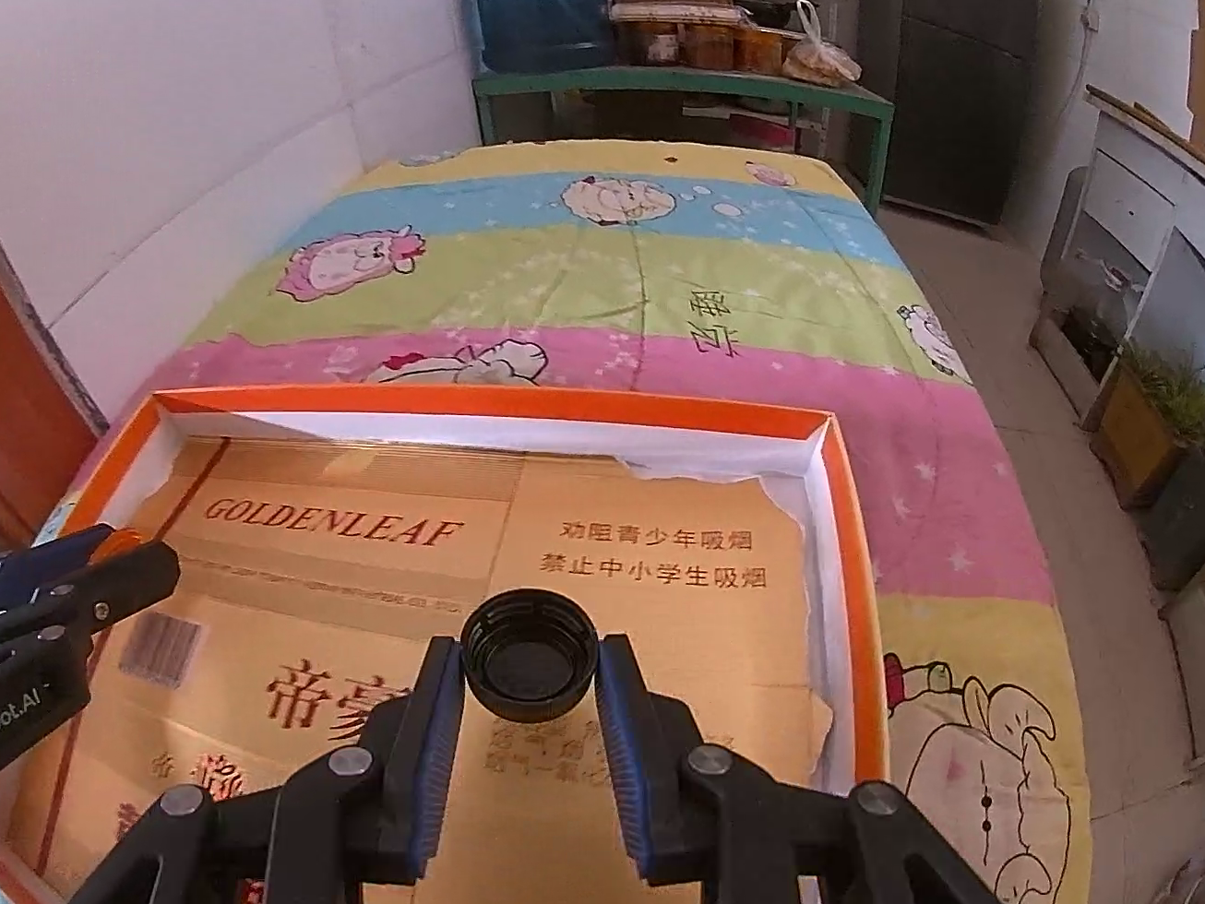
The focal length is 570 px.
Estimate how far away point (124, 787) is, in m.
0.142
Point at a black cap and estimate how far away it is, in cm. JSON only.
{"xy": [530, 662], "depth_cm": 12.3}
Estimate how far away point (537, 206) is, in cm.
38.4
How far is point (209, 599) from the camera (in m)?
0.185
